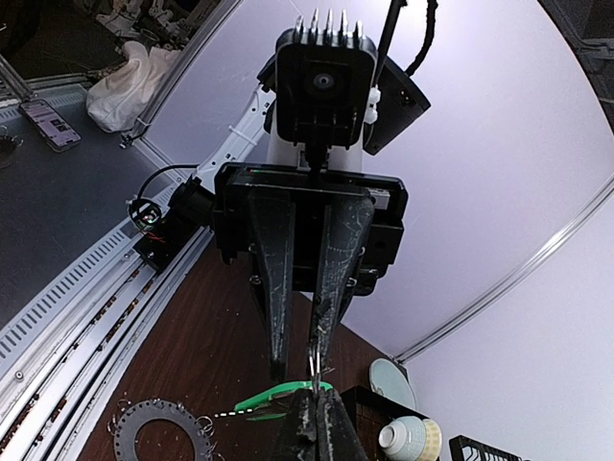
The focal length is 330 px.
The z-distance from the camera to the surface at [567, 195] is 69.9 cm.
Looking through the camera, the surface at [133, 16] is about 95.4 cm away.
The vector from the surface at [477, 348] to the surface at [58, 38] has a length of 326.4 cm.
